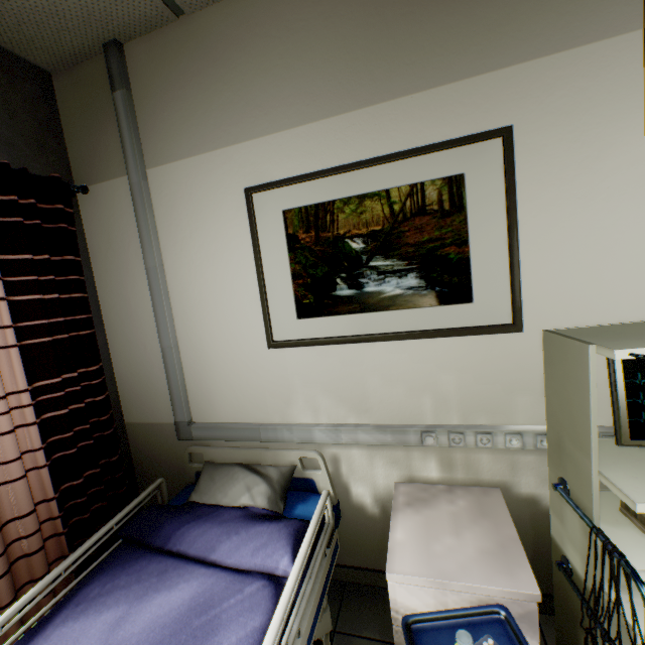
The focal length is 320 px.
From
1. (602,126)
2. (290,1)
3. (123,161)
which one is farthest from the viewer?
(123,161)

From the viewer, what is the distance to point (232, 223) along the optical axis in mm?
1826

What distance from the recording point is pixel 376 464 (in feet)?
5.92

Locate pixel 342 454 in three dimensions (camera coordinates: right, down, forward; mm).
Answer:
(113, 756, 1854)

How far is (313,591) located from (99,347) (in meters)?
1.93

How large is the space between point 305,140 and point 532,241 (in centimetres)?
118

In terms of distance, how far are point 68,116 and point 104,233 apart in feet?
2.45

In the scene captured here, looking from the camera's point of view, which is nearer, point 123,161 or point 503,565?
point 503,565

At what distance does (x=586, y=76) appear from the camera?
129 cm

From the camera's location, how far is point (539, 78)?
1335 millimetres

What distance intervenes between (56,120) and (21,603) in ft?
8.31

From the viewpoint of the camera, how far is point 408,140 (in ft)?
4.95

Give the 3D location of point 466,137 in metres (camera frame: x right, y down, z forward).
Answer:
(0.63, -0.81, 1.42)

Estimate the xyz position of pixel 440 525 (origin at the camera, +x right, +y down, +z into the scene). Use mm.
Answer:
(517, 886, 1407)

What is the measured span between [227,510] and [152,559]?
0.36m

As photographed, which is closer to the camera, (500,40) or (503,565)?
(503,565)

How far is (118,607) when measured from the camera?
127cm

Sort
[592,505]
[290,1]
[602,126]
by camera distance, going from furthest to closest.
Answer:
1. [290,1]
2. [602,126]
3. [592,505]

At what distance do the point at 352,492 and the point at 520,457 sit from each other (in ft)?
2.99

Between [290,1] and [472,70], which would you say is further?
[290,1]

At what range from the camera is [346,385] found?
1783 millimetres

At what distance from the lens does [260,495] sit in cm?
168

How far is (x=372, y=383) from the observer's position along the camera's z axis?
1.74 m
